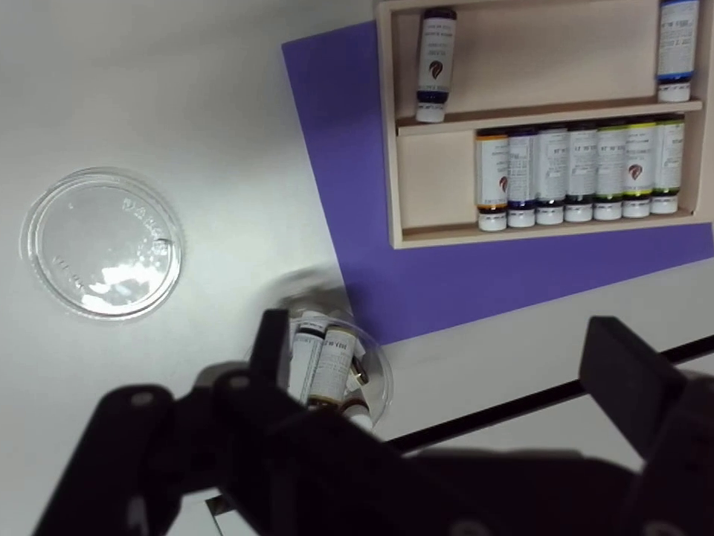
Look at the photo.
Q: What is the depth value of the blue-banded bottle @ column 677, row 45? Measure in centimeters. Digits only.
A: 42.2
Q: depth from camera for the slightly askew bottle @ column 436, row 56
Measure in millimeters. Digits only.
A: 398
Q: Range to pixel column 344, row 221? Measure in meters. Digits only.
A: 0.445
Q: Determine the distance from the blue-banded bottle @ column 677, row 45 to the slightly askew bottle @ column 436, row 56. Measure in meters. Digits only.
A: 0.186
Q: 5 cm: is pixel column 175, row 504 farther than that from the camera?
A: Yes
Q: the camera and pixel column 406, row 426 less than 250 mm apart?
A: No
